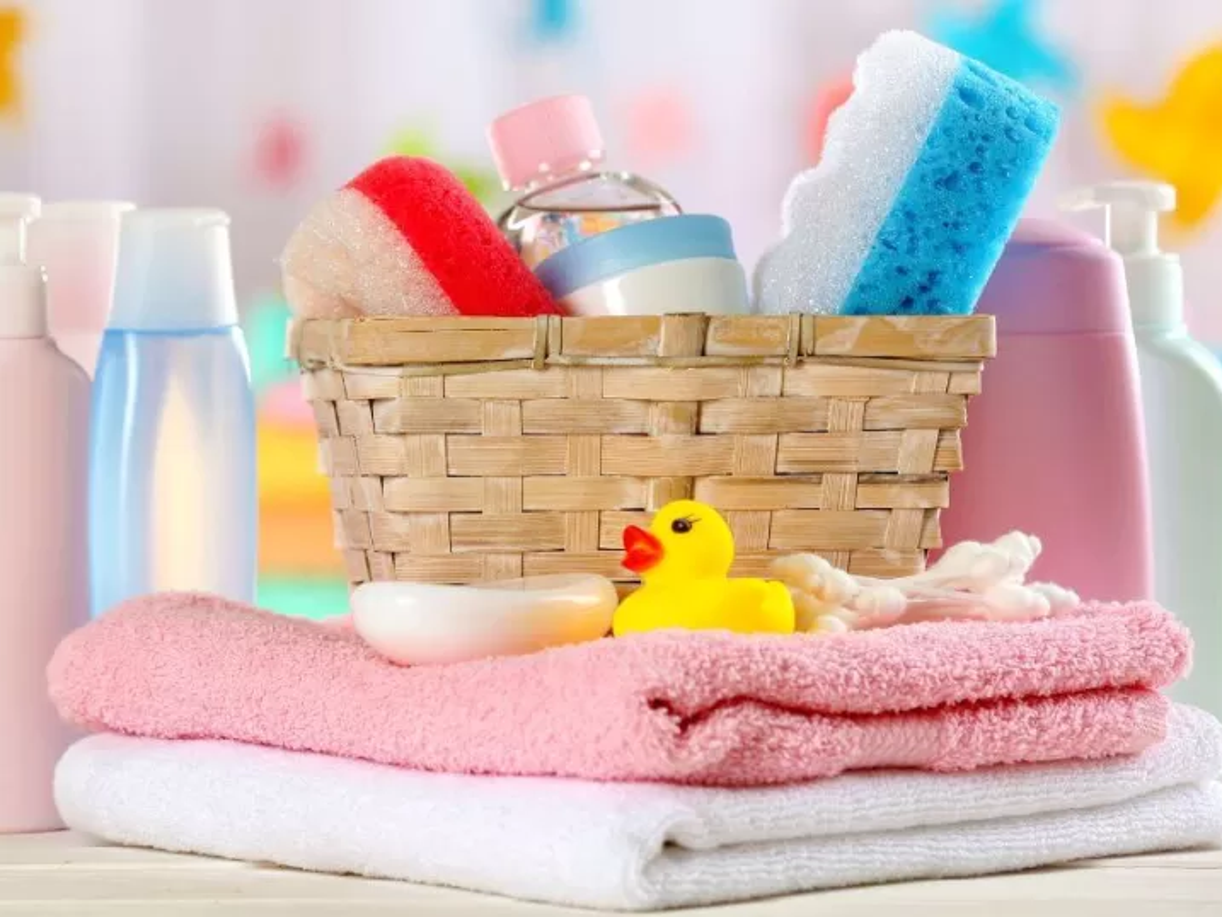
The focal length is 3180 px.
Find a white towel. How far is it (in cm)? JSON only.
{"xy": [648, 822], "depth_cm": 80.8}
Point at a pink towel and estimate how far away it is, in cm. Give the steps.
Pixel: (634, 691)
Edge pixels: (50, 691), (1166, 708)
Span in the image = sqrt((1166 - 50)^2 + (708 - 691)^2) = 1116 px
True span ≈ 30.8 cm
Distance = focal length * true span / span in the image = 3180 * 30.8 / 1116 = 87.8 cm
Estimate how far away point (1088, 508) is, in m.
1.049
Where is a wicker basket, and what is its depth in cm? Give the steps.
Pixel: (636, 435)
Edge pixels: (322, 445), (960, 425)
Span in the image = sqrt((960 - 322)^2 + (445 - 425)^2) = 638 px
True span ≈ 20.1 cm
Distance = focal length * true span / span in the image = 3180 * 20.1 / 638 = 100.2 cm
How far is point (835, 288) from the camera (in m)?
1.006
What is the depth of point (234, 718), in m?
0.935
